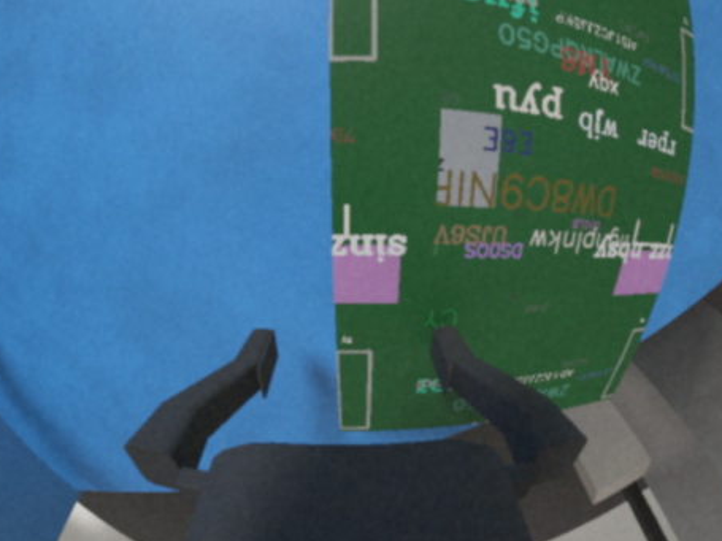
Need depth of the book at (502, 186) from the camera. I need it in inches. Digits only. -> 4.2
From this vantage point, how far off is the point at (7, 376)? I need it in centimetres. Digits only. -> 19.2
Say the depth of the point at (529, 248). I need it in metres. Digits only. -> 0.117
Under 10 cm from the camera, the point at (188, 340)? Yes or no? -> no
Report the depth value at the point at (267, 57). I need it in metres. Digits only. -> 0.113
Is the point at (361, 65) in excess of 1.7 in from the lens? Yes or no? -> yes
